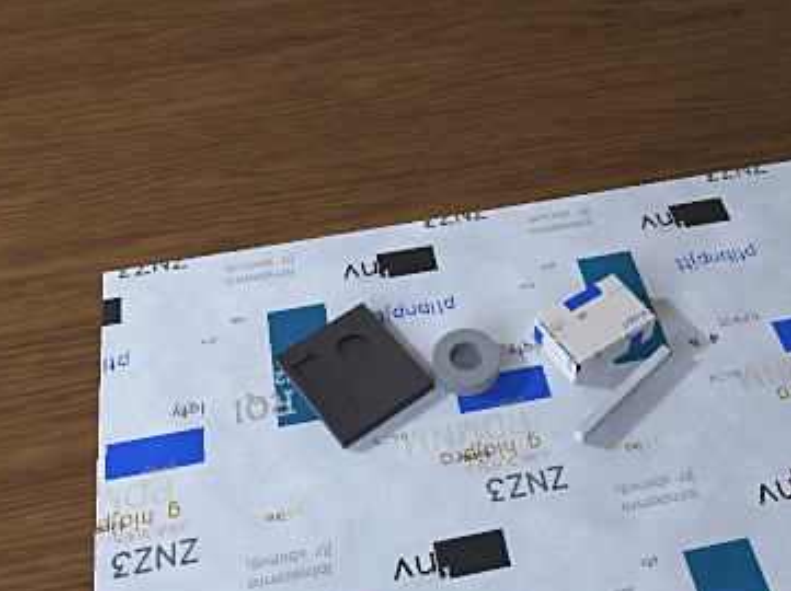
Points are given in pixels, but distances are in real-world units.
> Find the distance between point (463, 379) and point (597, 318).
5.5 in
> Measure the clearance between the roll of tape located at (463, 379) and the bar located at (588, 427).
3.6 in
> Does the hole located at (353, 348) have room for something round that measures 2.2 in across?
No
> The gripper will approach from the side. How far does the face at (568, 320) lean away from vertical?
90°
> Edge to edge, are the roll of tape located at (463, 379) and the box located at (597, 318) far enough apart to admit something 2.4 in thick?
No
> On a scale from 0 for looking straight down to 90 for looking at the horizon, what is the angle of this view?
37°
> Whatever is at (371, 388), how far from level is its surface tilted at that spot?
0°
